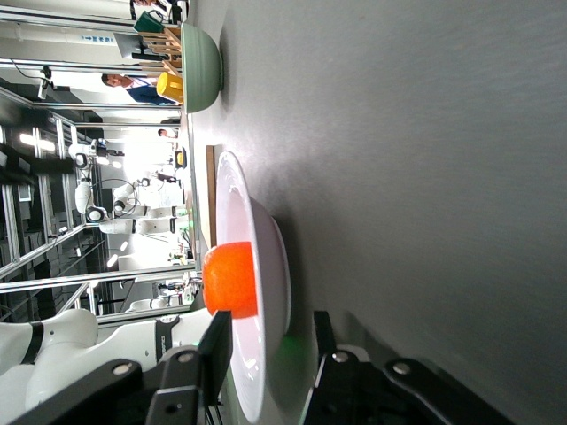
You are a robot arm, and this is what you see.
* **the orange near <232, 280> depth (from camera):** 238mm.
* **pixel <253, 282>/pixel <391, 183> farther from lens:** Pixel <253, 282>.
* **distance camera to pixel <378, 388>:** 107mm.
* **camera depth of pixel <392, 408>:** 102mm.
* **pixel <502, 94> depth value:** 82mm.
